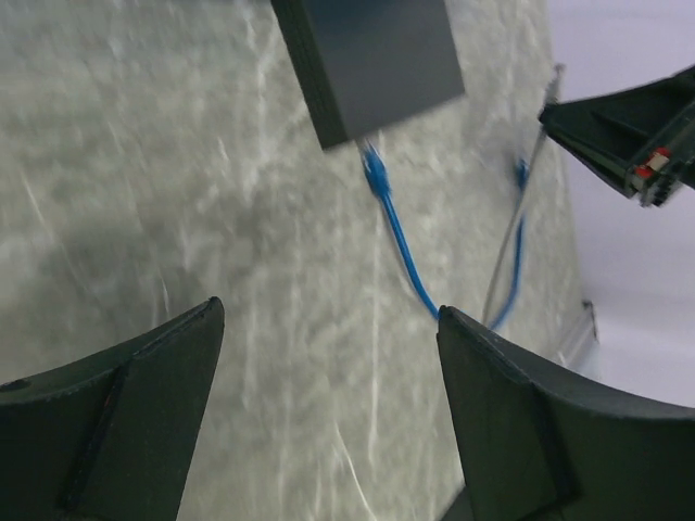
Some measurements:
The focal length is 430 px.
[request] From this vantage point, how far off is the spot at pixel (x=659, y=220)?
[reply] around 578 mm
[request] How far does the camera sit from the spot at pixel (x=649, y=251)?
[reply] around 600 mm
[request] depth from camera for the spot at pixel (x=104, y=433)
[reply] around 78 mm
[request] Please identify which of the spot at pixel (x=123, y=121) and the spot at pixel (x=444, y=267) is nearest the camera.
[reply] the spot at pixel (x=123, y=121)
[request] How far into the scene is the spot at pixel (x=176, y=143), counting from the camera?
[reply] around 205 mm
[request] How much distance separates the camera from the spot at pixel (x=504, y=471)?
[reply] around 87 mm
